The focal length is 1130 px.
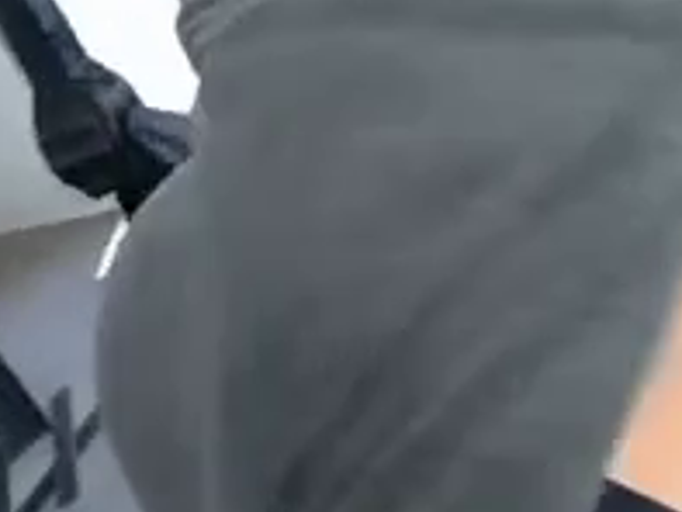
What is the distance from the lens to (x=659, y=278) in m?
0.09

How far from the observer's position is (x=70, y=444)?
2657 millimetres

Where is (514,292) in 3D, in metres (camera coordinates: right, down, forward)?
(0.013, 0.003, 0.091)

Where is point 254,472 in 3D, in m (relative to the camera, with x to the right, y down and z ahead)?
(-0.008, 0.018, 0.095)

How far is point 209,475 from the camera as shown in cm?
10.0

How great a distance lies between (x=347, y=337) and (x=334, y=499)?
1.3cm

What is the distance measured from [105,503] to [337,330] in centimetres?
241.3

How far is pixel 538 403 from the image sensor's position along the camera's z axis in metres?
0.09

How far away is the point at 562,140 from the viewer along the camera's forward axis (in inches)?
3.69

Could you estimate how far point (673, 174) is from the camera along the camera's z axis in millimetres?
92

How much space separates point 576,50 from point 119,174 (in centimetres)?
75.7

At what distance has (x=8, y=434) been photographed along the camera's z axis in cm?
260.5

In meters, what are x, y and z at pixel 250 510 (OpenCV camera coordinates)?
(-0.008, 0.022, 0.096)

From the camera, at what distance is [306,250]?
9.7cm

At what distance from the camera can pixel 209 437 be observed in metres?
0.10
